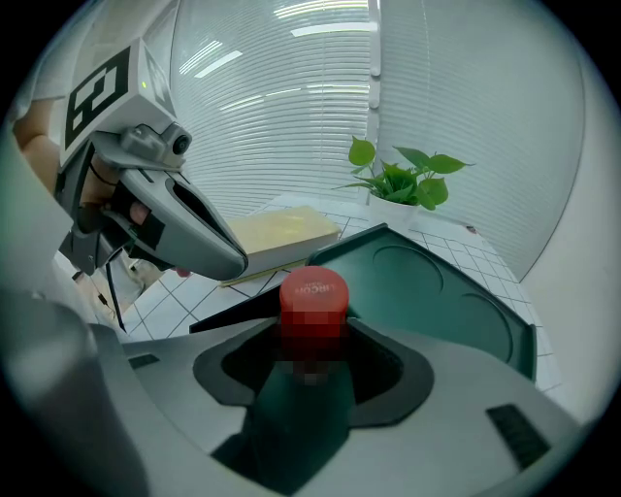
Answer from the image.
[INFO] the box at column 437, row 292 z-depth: 0.117 m.
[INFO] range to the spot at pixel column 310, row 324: 0.082 m.
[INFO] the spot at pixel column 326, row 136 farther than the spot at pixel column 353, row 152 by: 0.188 m.
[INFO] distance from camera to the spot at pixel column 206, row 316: 0.162 m.
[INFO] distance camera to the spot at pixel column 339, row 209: 0.452 m.
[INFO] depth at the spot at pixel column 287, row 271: 0.237 m.
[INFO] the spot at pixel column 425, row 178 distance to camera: 0.211 m.
